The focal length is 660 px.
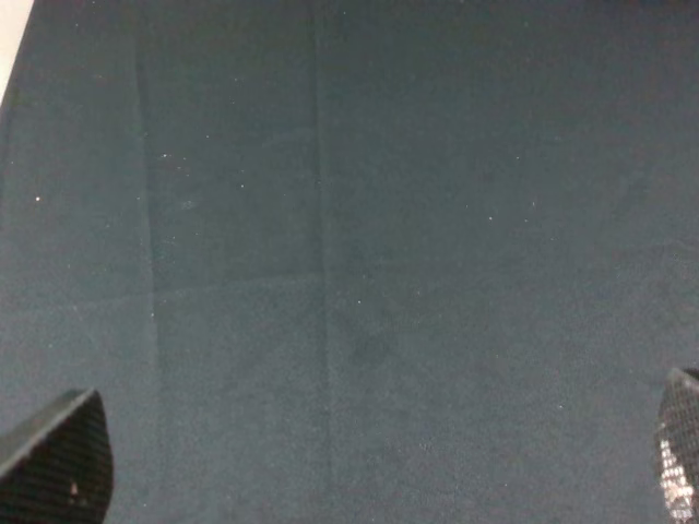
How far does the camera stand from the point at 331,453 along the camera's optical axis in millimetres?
321

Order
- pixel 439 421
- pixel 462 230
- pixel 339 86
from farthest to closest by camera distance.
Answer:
pixel 339 86 > pixel 462 230 > pixel 439 421

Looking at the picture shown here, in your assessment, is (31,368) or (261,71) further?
(261,71)

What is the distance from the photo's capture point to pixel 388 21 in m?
0.477

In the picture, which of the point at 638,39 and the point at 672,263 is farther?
the point at 638,39

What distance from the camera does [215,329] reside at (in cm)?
35.6

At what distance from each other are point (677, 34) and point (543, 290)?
233mm

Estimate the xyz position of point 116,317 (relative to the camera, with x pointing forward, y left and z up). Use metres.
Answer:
(0.361, 0.125, -0.032)

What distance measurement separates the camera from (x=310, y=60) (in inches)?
18.08

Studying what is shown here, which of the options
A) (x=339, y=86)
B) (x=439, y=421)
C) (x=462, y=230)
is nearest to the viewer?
(x=439, y=421)

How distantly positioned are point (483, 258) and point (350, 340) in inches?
3.55

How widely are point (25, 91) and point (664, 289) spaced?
417 mm

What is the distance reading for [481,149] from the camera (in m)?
0.416

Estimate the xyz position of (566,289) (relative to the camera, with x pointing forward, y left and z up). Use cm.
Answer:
(36.4, -11.9, -1.8)

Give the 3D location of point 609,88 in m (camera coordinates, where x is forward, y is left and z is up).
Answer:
(0.439, -0.172, 0.111)

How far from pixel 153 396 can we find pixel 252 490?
0.232 ft

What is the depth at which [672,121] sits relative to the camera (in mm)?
423

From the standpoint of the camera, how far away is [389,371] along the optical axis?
341 mm

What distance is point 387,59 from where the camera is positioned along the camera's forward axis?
18.04 inches

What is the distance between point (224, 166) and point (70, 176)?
0.308 ft

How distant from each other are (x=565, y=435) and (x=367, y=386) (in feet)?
0.322

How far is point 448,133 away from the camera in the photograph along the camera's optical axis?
0.423m

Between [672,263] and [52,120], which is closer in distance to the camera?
[672,263]
